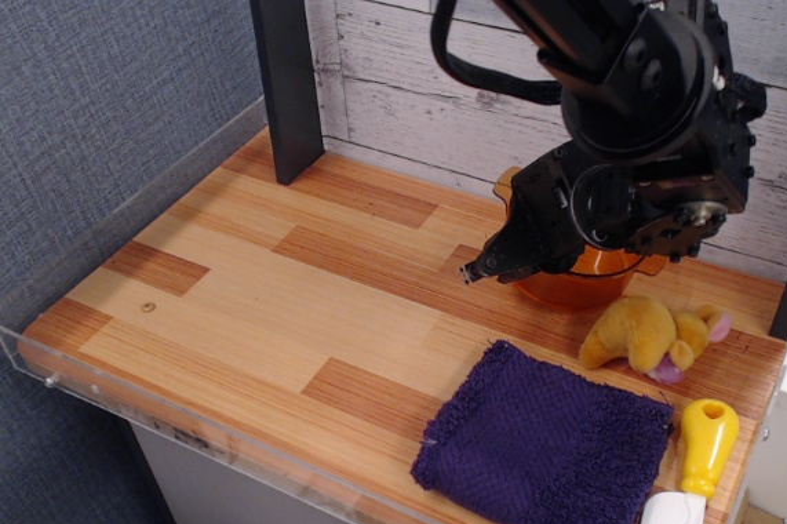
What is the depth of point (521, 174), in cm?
41.1
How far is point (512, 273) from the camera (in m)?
0.446
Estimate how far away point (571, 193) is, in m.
0.381
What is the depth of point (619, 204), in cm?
35.7
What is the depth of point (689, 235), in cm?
34.3
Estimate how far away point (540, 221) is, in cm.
41.4
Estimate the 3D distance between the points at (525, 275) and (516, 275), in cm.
0.9
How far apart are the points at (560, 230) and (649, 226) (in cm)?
7.3
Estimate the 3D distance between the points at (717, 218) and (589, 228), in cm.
6.9
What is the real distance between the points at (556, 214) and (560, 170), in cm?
2.5
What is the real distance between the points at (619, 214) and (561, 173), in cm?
4.0
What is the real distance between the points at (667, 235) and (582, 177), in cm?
5.1
